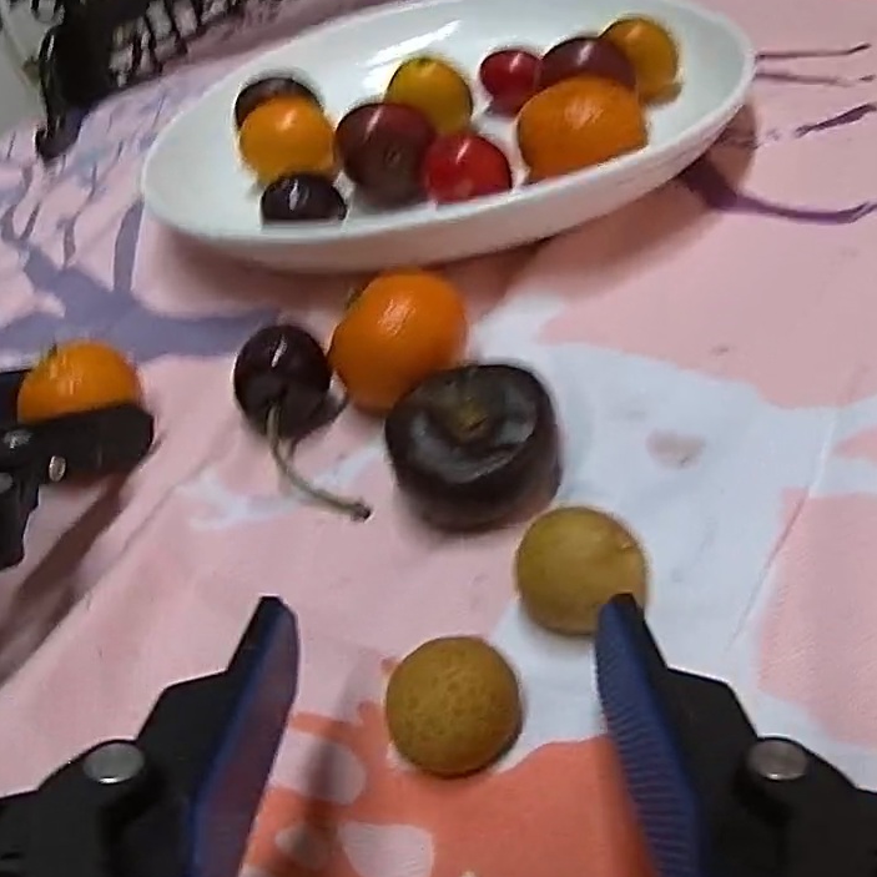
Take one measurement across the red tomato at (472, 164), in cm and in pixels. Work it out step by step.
Real span ≈ 2.7 cm
Edges: (422, 175), (505, 157)
Span in the image = √((505 - 422)² + (175 - 157)²) = 85 px
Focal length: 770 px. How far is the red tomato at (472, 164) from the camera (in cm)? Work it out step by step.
Distance = focal length · real span / span in the image = 770 · 2.7 / 85 = 24.5 cm
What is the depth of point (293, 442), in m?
0.21
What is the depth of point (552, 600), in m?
0.14
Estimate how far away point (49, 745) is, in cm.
15.2
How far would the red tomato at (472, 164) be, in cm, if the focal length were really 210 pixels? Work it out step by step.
Distance = focal length · real span / span in the image = 210 · 2.7 / 85 = 6.7 cm
